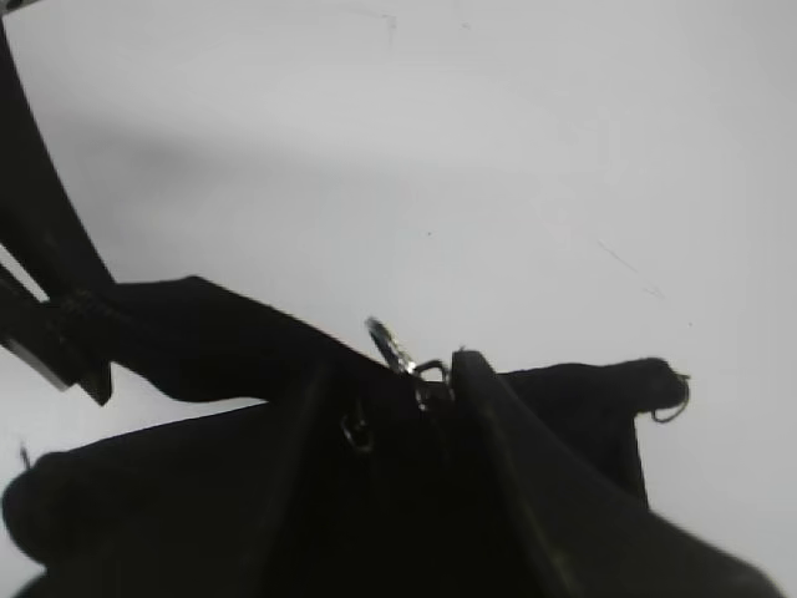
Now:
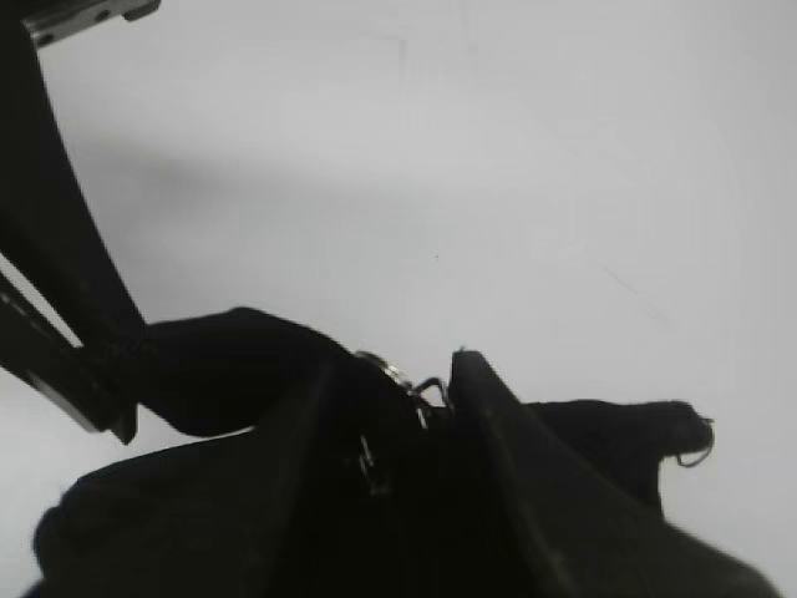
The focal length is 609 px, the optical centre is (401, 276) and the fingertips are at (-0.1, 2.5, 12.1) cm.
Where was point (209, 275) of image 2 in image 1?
[193, 249]
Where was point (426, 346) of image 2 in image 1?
[418, 319]
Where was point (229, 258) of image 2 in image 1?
[213, 232]
